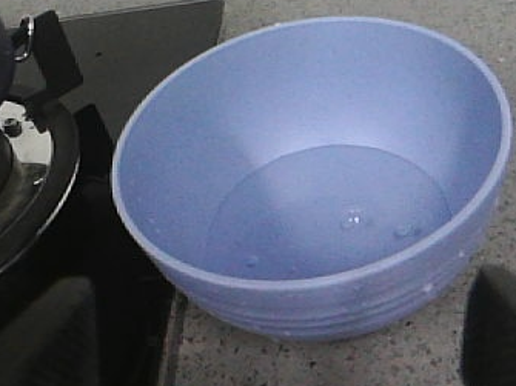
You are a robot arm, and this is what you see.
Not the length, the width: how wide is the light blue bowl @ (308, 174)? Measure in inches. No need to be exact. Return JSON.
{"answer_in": 5}
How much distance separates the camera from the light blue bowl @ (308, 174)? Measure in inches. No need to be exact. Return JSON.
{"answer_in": 14}
